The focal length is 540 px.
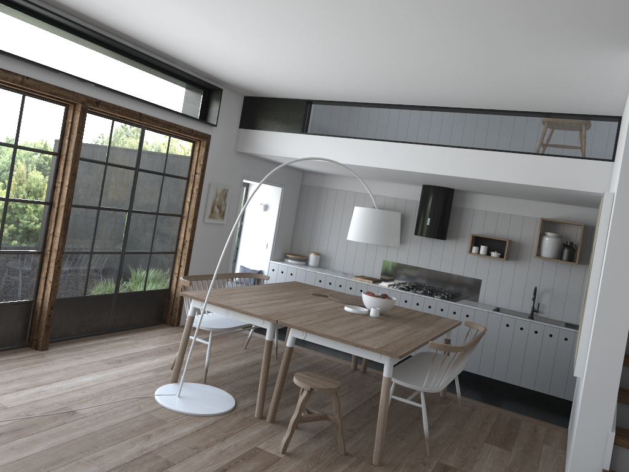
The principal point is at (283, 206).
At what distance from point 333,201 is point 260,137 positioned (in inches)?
79.0

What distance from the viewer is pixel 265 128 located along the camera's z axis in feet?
21.6

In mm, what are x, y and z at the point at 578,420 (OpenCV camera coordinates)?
(1773, 1281, 3253)

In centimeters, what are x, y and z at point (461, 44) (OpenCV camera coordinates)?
(119, -109, 364)

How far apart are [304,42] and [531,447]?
3678 mm

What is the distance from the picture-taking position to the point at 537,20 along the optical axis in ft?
10.0

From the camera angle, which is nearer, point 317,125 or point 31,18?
point 31,18

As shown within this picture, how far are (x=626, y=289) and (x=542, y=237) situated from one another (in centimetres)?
353

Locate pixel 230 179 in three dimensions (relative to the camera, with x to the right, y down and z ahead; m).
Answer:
(-0.66, -0.34, 6.78)

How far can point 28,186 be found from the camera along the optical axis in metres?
4.53

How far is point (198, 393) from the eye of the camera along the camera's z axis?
429 centimetres

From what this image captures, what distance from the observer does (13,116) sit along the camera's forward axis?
4.32 meters

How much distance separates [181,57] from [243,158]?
1922 mm

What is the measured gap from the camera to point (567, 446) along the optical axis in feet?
14.0

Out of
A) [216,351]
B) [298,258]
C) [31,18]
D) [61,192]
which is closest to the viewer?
[31,18]

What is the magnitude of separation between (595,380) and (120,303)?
14.1 feet

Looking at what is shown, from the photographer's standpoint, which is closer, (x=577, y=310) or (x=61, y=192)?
(x=61, y=192)

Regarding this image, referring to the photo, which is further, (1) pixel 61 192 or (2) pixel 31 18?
(1) pixel 61 192

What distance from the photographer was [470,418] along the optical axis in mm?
4780

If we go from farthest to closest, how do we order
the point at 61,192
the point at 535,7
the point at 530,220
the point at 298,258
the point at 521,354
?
the point at 298,258, the point at 530,220, the point at 521,354, the point at 61,192, the point at 535,7

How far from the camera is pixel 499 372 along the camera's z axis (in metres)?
6.33

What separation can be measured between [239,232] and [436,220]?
9.52 feet

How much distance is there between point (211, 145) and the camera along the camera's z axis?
6.34m
